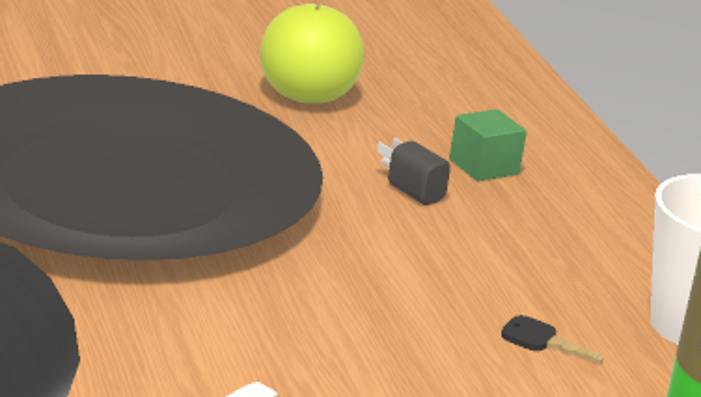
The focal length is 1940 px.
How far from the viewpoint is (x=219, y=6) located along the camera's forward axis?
4.728 ft

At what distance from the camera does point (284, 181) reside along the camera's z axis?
1171mm

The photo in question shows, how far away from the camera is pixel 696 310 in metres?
0.962

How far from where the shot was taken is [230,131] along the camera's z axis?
122.8 cm

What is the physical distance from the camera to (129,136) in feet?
4.006

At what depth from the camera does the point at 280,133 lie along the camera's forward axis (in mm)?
1222

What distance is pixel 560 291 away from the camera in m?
1.117

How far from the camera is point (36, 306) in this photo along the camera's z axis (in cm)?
77.8

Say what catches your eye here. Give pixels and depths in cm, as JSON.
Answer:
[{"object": "key", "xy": [543, 338], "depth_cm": 106.1}, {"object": "block", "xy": [487, 144], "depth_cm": 122.0}, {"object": "charger", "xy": [416, 170], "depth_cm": 118.4}, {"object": "plate", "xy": [131, 166], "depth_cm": 118.5}]
